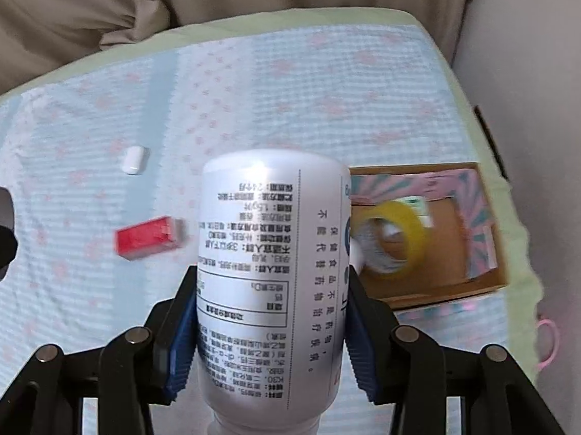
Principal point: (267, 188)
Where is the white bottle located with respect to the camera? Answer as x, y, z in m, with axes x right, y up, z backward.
[0.000, -0.027, -0.073]
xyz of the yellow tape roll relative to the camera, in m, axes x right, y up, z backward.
[0.166, -0.061, -0.401]
